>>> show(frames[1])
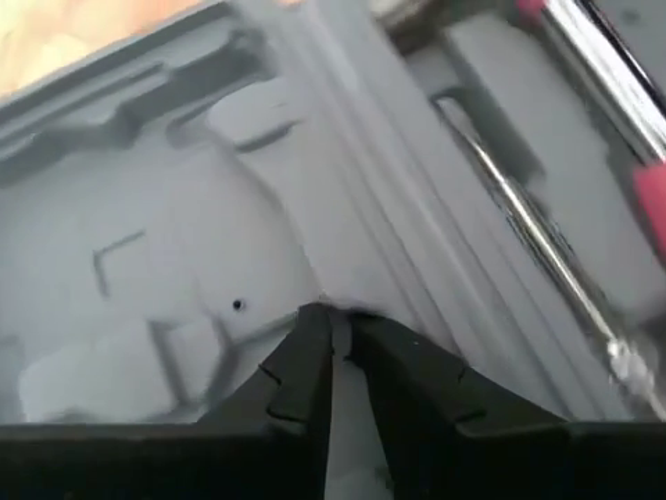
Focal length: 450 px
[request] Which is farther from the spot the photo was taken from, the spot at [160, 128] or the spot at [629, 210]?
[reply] the spot at [160, 128]
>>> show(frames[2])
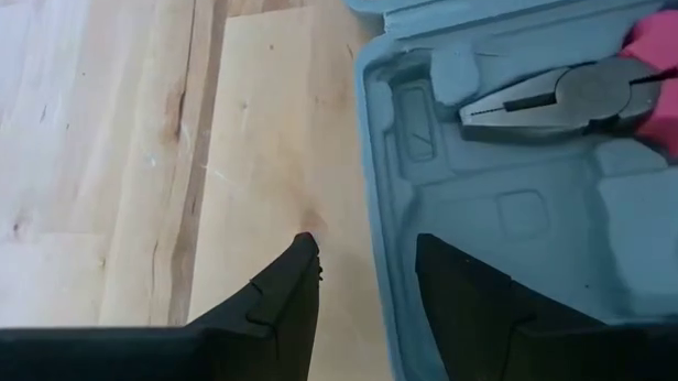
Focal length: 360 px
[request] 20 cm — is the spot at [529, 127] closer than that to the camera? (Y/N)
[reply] Y
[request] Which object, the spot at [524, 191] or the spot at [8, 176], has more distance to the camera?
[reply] the spot at [8, 176]
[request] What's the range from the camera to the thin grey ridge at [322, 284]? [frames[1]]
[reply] 10.9 cm
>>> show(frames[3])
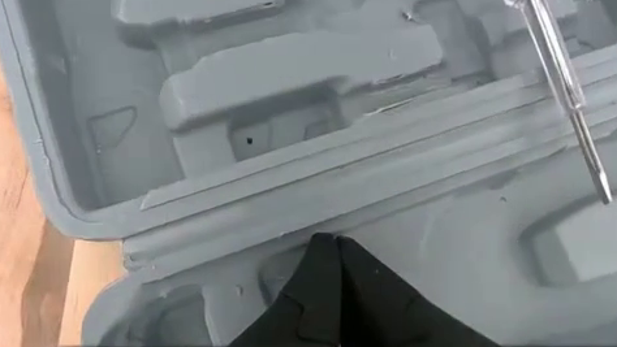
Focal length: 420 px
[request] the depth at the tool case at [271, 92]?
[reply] 10.5 cm
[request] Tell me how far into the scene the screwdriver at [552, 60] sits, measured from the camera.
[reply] 11.2 cm
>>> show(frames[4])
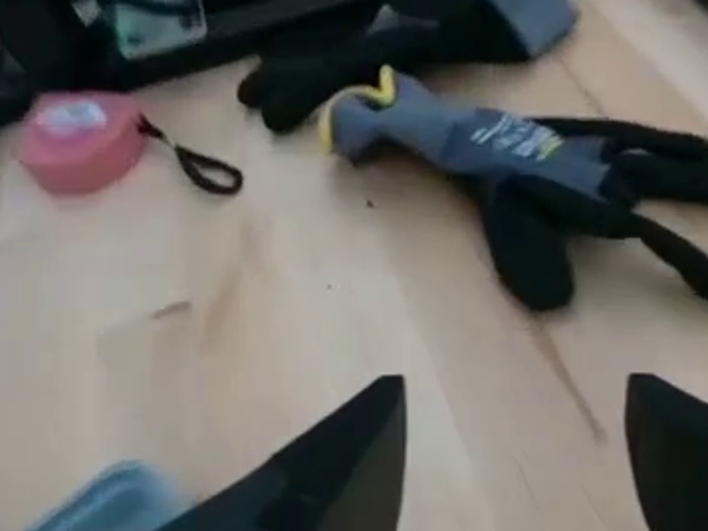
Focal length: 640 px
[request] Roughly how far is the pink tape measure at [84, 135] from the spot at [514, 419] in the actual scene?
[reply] 27.0 cm
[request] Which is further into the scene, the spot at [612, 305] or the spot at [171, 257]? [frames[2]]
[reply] the spot at [171, 257]
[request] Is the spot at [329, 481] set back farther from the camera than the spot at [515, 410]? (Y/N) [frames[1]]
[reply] Y
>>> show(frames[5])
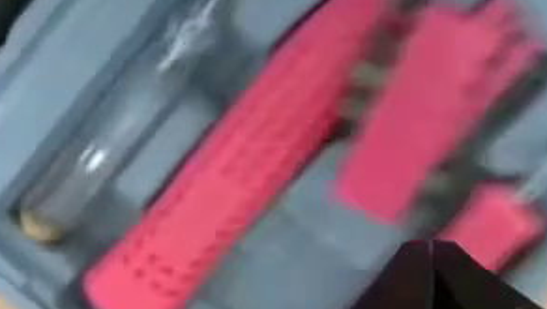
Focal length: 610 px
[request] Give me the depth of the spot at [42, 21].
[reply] 15.2 cm
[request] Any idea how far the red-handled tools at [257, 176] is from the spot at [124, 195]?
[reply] 3.6 cm
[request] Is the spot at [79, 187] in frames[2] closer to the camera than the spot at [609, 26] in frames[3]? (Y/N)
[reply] N
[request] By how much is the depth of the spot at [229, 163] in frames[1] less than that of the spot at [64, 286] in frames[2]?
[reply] 3.1 cm
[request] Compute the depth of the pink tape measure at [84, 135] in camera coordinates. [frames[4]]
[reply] 36.5 cm
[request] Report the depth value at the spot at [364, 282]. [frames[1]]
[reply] 10.7 cm
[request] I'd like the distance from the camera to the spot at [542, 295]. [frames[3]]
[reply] 11.5 cm
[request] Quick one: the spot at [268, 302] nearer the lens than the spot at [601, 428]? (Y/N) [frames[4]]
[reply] N
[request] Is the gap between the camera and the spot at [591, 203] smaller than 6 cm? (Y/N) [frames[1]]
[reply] N
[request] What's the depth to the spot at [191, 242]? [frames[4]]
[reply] 32.5 cm
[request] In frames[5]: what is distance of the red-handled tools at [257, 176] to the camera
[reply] 15.4 cm
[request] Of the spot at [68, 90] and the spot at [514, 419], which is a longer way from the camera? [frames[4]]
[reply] the spot at [68, 90]
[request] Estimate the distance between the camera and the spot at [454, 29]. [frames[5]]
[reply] 13.6 cm
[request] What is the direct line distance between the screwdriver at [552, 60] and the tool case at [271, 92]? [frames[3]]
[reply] 7.5 cm
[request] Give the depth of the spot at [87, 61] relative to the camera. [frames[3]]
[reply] 10.5 cm
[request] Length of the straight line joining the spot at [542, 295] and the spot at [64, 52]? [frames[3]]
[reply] 14.0 cm
